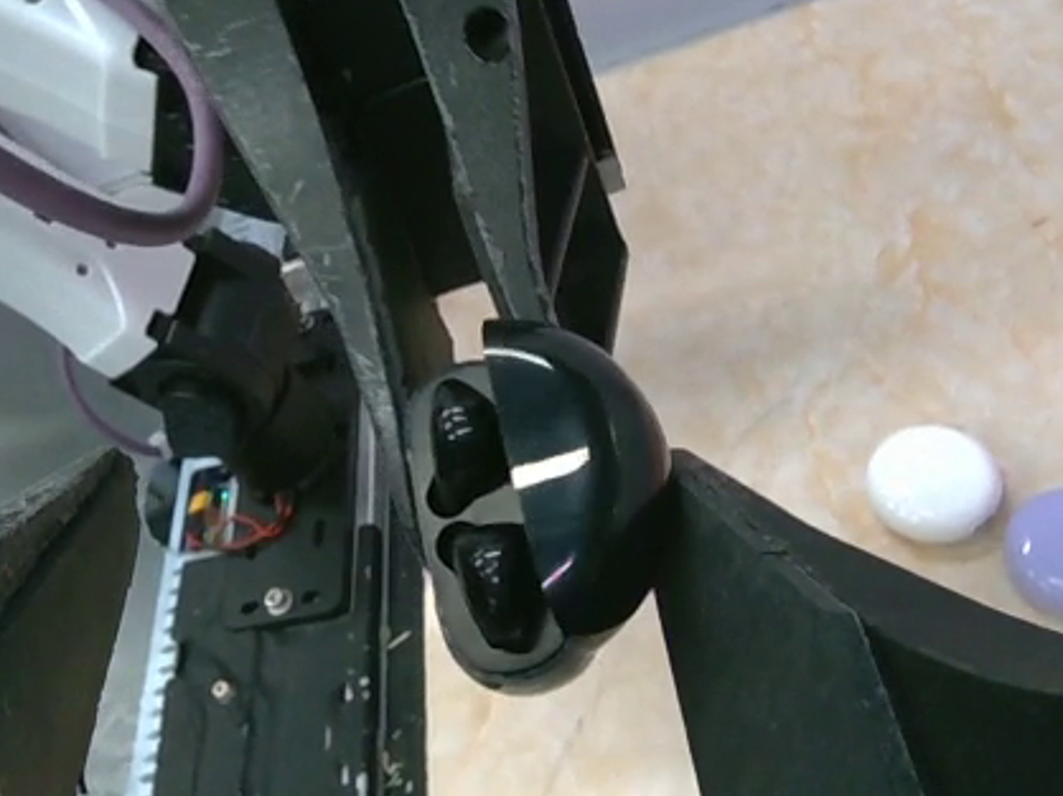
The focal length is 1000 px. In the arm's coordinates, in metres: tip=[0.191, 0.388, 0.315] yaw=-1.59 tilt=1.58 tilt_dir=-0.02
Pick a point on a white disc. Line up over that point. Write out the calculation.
White disc: at (934, 476)
Going straight down, the gripper lands at: (397, 467)
Offset right in the picture ≈ 0.117 m
Offset up in the picture ≈ 0.130 m
Picture right, in the arm's axes = (cos(yaw), sin(yaw)) = (cos(-1.59), sin(-1.59)) = (-0.019, -1.000)
Picture up, in the arm's axes = (-sin(yaw), cos(yaw)) = (1.000, -0.019)
Move = offset right × picture right + offset up × picture up = 0.117 × (-0.019, -1.000) + 0.130 × (1.000, -0.019) = (0.128, -0.119) m
Target = tip + move = (0.191, 0.388) + (0.128, -0.119) = (0.319, 0.269) m
Distance to move = √(0.128² + (-0.119)²) = 0.175 m
Already lined up (within 0.02 m)? 0.175 ≥ 0.02, so no
